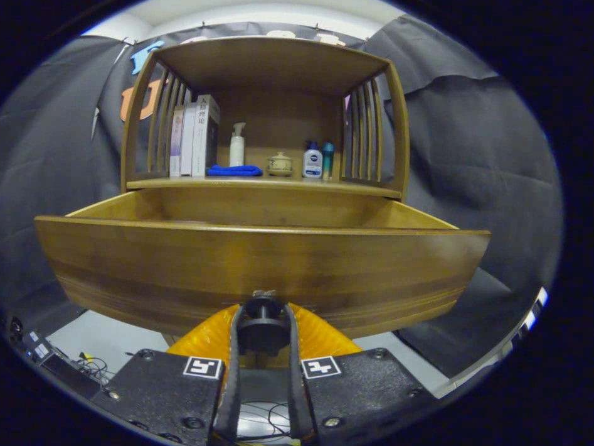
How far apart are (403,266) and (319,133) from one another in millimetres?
610

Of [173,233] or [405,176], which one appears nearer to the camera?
[173,233]

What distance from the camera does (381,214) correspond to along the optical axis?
399 mm

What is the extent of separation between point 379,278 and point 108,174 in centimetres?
134.7

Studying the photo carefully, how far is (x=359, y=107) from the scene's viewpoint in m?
0.494

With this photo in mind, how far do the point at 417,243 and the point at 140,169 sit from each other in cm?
112.7

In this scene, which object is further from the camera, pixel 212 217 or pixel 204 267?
pixel 212 217

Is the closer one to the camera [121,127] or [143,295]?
[143,295]

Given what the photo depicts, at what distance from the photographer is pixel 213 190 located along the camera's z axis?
37.9 cm

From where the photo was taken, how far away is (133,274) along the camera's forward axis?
0.130m

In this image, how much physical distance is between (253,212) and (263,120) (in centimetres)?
41.2

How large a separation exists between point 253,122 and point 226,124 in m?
0.091

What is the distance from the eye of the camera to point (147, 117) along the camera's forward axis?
0.670m

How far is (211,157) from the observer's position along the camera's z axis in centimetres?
53.3

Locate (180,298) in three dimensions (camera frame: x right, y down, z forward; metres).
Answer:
(-0.098, 0.076, 0.143)

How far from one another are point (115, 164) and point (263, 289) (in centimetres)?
123.9

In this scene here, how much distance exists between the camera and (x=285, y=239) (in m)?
0.141

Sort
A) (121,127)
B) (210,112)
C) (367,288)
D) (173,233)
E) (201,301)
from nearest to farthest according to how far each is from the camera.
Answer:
(173,233)
(201,301)
(367,288)
(210,112)
(121,127)

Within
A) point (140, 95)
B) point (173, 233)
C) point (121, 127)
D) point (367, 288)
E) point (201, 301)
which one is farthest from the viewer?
point (121, 127)

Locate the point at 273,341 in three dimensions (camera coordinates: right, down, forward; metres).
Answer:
(-0.012, 0.083, 0.103)

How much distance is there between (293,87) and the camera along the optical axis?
1.777 ft

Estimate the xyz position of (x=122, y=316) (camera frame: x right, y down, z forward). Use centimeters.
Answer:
(-19.0, 12.3, 13.6)

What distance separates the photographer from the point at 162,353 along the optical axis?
0.054 m
